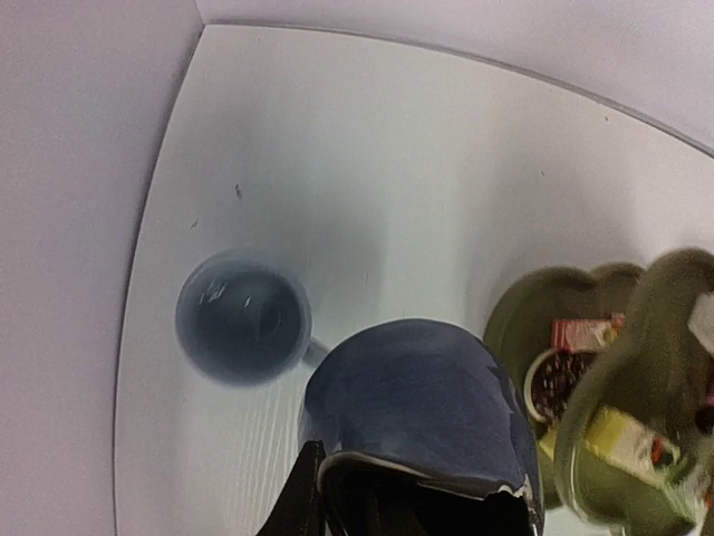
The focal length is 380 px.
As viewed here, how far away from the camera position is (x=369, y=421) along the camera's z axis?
0.083 meters

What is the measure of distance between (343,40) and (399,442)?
1.295 feet

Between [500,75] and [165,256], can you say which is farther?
[500,75]

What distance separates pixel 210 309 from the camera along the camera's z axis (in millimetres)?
246

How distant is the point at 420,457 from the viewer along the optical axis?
7.3 centimetres

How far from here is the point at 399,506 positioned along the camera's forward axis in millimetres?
63

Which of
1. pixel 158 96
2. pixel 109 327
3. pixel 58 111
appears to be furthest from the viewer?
pixel 158 96

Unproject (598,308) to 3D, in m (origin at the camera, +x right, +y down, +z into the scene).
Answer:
(0.257, 0.048, 0.328)

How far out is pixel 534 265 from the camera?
0.336 meters

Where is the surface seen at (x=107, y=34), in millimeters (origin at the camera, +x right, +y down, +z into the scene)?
(-183, -174, 216)

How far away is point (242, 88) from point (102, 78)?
149 millimetres

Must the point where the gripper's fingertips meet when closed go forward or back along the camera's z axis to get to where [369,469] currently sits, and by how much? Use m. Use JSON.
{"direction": "back", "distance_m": 0.025}

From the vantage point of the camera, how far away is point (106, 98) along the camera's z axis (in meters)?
0.242

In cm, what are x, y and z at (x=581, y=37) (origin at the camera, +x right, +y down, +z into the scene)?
(24.8, -23.6, 30.0)

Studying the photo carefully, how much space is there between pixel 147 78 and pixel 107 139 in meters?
0.080

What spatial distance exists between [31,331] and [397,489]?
10.12 inches

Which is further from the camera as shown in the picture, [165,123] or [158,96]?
[165,123]

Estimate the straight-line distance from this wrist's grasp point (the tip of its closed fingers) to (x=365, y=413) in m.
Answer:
0.018

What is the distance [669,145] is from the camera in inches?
14.63

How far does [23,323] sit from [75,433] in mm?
117

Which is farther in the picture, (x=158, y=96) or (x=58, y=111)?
(x=158, y=96)

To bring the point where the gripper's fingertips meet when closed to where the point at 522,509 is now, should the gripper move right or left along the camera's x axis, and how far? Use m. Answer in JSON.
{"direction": "right", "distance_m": 0.043}

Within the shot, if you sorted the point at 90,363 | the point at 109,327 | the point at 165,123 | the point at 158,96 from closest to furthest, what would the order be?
the point at 90,363 < the point at 109,327 < the point at 158,96 < the point at 165,123

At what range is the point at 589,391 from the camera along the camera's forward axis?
185 millimetres

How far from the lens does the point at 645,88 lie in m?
0.337

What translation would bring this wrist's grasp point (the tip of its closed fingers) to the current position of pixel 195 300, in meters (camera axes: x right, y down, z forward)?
(-0.098, -0.027, 0.142)

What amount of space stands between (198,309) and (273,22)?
0.329 metres
